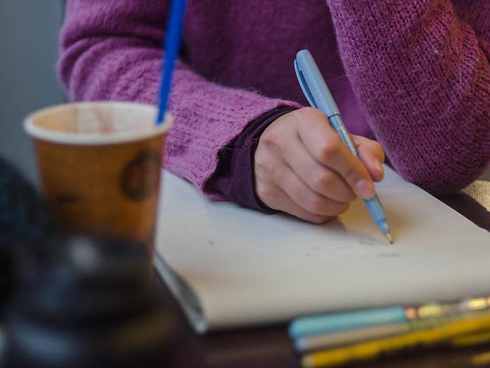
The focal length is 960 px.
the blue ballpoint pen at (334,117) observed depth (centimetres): 68
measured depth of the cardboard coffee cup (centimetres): 48
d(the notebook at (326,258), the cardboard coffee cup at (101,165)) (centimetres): 18
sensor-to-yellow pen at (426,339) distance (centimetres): 52
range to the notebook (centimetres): 61
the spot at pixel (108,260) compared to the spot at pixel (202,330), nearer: spot at pixel (108,260)
